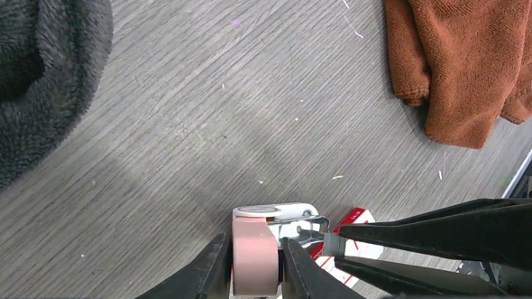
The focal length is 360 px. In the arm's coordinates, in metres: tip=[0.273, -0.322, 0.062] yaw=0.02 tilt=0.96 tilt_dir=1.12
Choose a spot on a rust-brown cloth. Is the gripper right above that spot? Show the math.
Rust-brown cloth: at (469, 42)
Where the gripper would land: (207, 228)
Offset right in the picture ≈ 0.173 m
Offset up in the picture ≈ 0.121 m
Picture right, in the arm's axes = (cos(yaw), sin(yaw)) = (cos(0.02), sin(0.02)) = (1.000, 0.020)
Picture up, in the arm's axes = (-sin(yaw), cos(yaw)) = (-0.020, 1.000)
Move = offset right · picture right + offset up · picture up = 0.173 · (1.000, 0.020) + 0.121 · (-0.020, 1.000) = (0.171, 0.124) m
Goal = tip + move = (0.273, -0.322) + (0.171, 0.124) = (0.444, -0.198) m
Distance to move = √(0.171² + 0.124²) = 0.211 m
Lined up (within 0.02 m)? 0.211 ≥ 0.02, so no
